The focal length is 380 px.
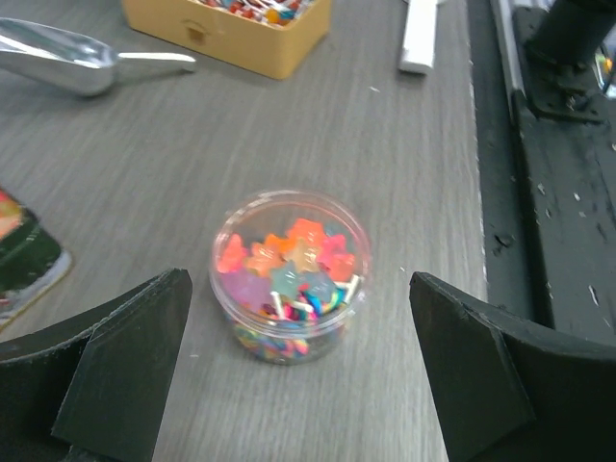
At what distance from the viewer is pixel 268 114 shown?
33.5 centimetres

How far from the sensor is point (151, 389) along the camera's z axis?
11.1cm

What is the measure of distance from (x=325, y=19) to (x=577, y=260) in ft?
1.066

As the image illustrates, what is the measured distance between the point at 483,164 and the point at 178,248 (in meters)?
0.269

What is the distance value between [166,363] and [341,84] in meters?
0.315

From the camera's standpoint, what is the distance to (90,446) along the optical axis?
80 mm

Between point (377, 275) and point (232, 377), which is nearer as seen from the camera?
point (232, 377)

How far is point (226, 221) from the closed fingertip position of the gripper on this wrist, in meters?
0.073

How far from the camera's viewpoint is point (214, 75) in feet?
1.184

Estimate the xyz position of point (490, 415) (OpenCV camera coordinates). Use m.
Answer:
(0.042, 0.042, 0.087)

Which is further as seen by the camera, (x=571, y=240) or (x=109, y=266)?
(x=571, y=240)

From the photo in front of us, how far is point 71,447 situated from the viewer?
0.244ft

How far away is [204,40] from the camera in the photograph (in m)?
0.362

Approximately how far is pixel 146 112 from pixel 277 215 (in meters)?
0.191

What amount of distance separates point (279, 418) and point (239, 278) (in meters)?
0.079

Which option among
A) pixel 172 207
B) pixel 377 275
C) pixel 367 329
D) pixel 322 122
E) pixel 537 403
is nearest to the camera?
pixel 537 403

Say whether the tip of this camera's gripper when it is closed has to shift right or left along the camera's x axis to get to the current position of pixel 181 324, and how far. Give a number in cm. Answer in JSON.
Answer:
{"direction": "left", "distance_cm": 4.4}

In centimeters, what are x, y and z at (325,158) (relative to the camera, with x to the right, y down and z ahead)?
(1.4, -6.1, 31.0)

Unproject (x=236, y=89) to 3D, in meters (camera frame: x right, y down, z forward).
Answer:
(-0.068, -0.134, 0.351)

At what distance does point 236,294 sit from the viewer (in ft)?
0.661

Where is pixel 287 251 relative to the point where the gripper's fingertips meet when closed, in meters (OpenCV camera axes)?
(-0.009, -0.008, 0.064)

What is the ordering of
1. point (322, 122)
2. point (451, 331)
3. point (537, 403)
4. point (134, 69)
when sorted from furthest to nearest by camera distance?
1. point (134, 69)
2. point (322, 122)
3. point (451, 331)
4. point (537, 403)

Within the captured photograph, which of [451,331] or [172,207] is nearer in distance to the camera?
[451,331]

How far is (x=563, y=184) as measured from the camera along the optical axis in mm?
310

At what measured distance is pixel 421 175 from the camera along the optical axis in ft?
1.004

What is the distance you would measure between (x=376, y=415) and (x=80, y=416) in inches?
6.62

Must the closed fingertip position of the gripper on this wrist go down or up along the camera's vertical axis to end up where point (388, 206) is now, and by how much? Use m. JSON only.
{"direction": "up", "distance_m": 0.038}
